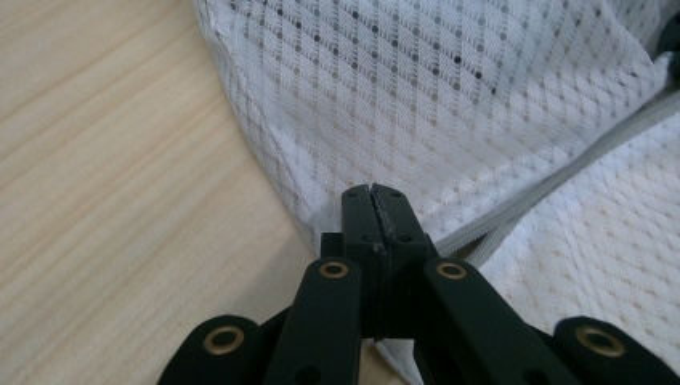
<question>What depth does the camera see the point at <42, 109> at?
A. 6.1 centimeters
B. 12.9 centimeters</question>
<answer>B</answer>
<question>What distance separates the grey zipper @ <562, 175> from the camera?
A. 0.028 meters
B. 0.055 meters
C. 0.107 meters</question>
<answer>C</answer>
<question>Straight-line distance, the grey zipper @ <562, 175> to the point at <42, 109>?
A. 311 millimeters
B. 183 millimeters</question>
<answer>B</answer>
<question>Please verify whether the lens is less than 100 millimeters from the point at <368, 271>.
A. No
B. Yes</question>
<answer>B</answer>
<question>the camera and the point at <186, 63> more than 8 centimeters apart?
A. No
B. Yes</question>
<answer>B</answer>
